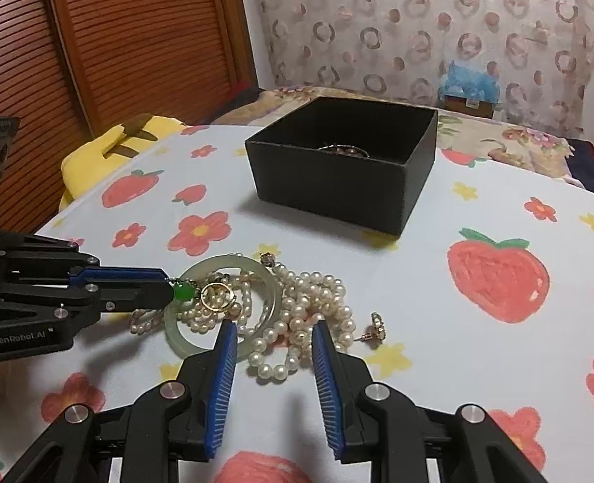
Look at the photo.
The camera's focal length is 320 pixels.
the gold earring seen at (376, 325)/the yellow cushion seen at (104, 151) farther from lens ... the yellow cushion
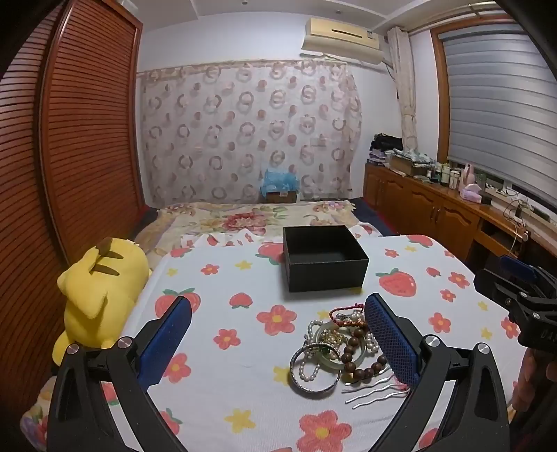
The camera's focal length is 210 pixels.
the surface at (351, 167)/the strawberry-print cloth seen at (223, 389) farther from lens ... the surface at (351, 167)
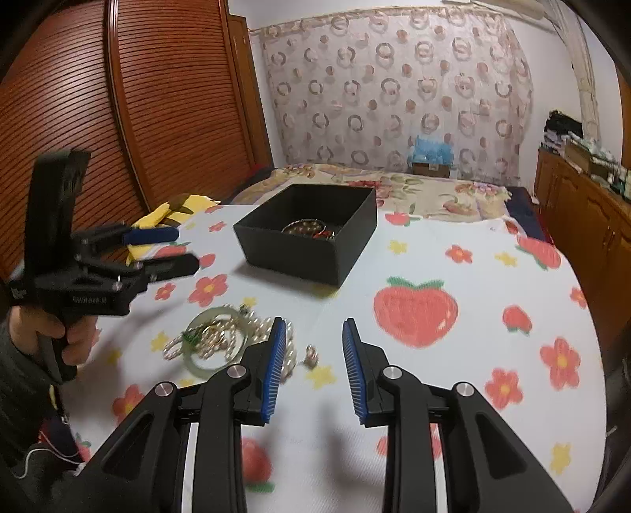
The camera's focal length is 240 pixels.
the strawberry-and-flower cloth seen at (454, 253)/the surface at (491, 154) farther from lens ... the surface at (491, 154)
